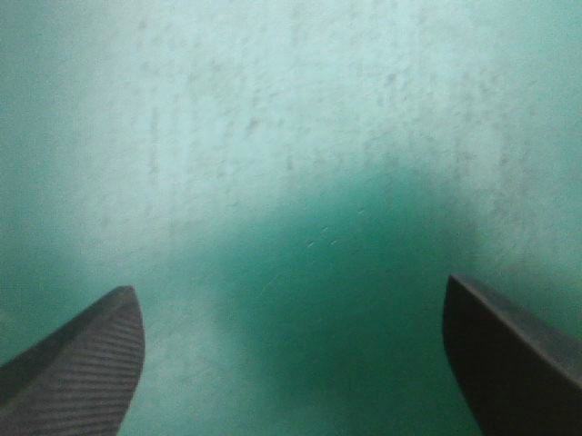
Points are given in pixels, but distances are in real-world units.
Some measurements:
Euclidean the spot at pixel (x=182, y=45)–the spot at pixel (x=571, y=365) = 0.23m.
viewer distance to the spot at pixel (x=74, y=58) = 0.22m.
farther from camera (the spot at pixel (x=571, y=365) vs the spot at pixel (x=171, y=34)) = The spot at pixel (x=171, y=34).
